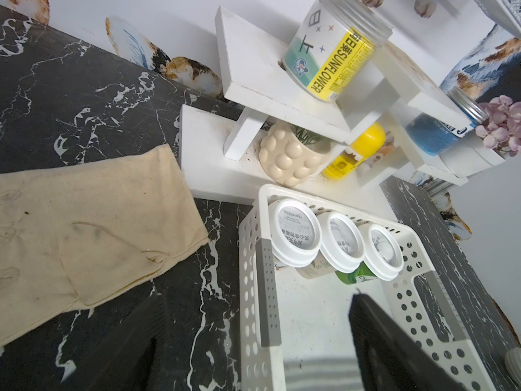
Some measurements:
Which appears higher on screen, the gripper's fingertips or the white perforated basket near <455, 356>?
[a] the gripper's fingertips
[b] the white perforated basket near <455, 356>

[a]

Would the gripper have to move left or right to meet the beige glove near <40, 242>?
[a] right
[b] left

[b]

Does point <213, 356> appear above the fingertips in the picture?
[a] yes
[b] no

[b]

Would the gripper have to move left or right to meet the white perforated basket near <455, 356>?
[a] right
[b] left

[a]

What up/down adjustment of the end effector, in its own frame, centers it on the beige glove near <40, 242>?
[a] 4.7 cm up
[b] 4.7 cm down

[b]

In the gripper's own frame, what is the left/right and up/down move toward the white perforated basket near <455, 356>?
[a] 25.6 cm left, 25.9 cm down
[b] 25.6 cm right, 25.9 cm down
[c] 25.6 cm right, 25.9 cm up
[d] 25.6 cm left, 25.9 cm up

[b]

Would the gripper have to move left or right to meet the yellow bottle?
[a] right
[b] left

[a]

